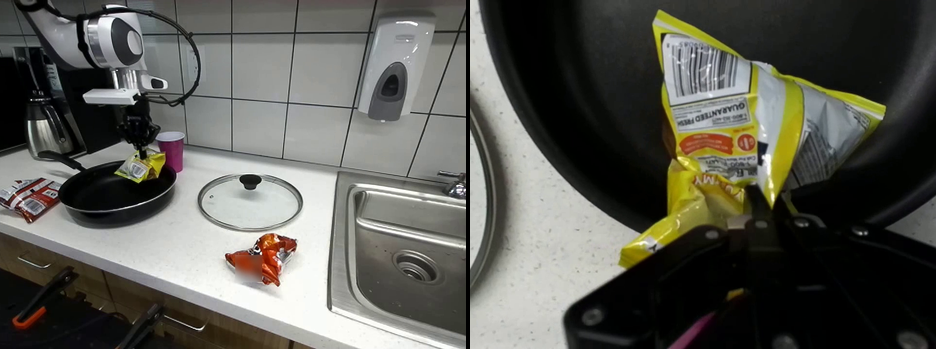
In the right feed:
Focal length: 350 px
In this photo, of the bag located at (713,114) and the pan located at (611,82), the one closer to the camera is the bag.
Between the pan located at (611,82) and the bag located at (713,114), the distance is 10.5 cm.
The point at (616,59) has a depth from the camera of 23.2 cm.
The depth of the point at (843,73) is 23.4 cm.
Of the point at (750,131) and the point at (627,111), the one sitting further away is the point at (627,111).
